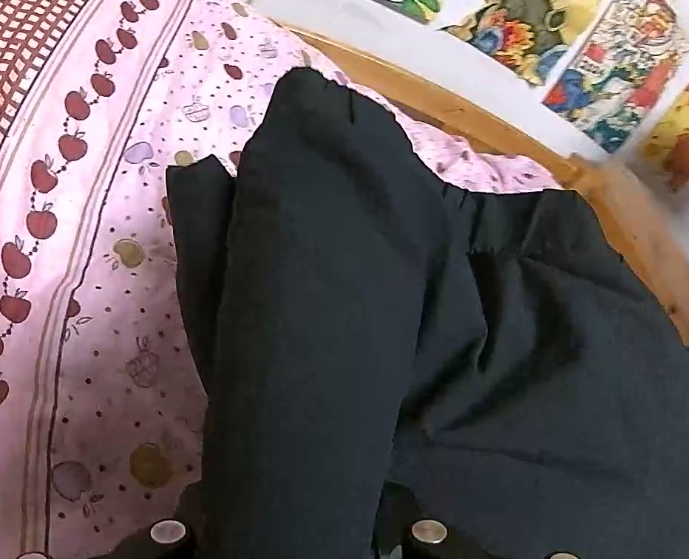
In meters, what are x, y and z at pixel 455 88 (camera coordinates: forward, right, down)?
(0.752, 0.203, -0.342)

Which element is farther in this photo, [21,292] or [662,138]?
[662,138]

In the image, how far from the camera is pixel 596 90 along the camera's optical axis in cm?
75.8

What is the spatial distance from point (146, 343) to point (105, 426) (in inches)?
1.87

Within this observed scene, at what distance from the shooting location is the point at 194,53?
30.9 cm

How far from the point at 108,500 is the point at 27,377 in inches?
2.60

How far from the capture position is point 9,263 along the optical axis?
0.178m

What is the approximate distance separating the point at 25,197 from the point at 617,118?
101.7cm

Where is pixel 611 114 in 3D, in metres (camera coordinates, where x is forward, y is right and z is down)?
(0.797, 0.566, -0.358)

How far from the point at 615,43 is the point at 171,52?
81.4 centimetres

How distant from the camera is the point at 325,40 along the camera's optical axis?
2.058ft

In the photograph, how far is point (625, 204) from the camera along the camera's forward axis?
780 millimetres

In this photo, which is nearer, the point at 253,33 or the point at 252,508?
the point at 252,508

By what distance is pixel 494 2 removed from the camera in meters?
0.634

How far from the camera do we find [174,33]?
294mm

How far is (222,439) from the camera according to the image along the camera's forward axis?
0.086m

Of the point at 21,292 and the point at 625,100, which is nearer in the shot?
the point at 21,292

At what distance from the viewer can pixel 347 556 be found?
75 millimetres

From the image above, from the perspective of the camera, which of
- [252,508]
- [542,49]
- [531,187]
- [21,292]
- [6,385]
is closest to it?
[252,508]

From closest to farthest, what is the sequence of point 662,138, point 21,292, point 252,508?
point 252,508 → point 21,292 → point 662,138

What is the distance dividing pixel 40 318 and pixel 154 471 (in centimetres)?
9.1

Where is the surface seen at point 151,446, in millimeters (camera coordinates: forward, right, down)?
(182, -86, 74)

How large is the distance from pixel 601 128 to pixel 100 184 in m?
0.947
